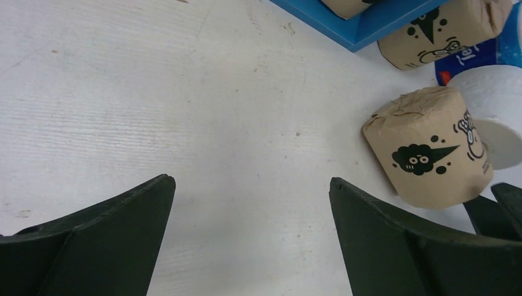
In the image, to move the printed tan roll at (419, 132) to the white roll at (488, 84), is the direction down or up?
Options: down | up
up
Quick one: is the printed tan roll at (419, 132) right or left of the gripper in the frame?
Options: left | right
right
which way from the white roll at (488, 84) is the gripper in the image, left or right?
Options: left | right
left
